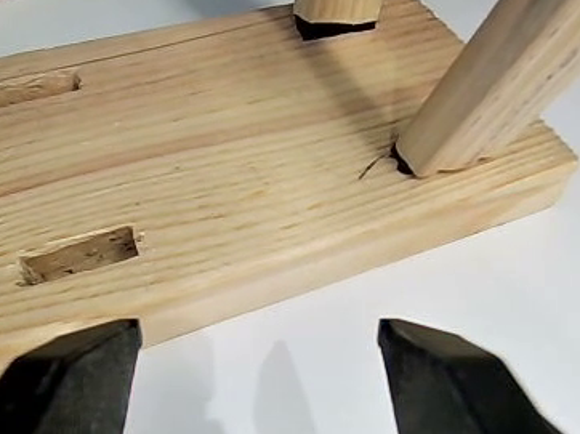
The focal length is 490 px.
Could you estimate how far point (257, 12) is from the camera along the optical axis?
24.5 cm

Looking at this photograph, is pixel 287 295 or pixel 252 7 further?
pixel 252 7

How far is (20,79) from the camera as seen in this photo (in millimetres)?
205

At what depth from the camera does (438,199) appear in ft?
0.581

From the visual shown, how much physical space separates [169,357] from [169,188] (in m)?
0.059

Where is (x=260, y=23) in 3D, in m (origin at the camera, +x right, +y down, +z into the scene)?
(-0.014, -0.086, 0.239)

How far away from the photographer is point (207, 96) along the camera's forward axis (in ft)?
0.671

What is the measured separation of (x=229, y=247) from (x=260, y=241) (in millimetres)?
10

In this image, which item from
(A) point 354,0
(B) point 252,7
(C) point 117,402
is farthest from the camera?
(B) point 252,7

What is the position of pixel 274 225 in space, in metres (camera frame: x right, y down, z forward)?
(-0.005, 0.003, 0.166)

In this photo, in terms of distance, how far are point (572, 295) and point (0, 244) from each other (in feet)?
0.660

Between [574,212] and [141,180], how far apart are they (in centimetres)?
17.5

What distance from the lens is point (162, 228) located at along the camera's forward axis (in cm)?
16.2

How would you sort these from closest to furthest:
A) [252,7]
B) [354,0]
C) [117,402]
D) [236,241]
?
1. [117,402]
2. [236,241]
3. [354,0]
4. [252,7]

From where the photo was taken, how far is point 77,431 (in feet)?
0.226

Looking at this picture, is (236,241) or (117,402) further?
(236,241)

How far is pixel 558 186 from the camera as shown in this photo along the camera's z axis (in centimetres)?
20.1

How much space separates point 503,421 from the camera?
0.061 meters

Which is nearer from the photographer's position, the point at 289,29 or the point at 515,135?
the point at 515,135

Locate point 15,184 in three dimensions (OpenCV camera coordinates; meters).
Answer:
(-0.094, -0.011, 0.170)

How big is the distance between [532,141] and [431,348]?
147 millimetres

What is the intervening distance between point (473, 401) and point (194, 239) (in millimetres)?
113

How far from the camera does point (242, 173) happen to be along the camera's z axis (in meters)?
0.179
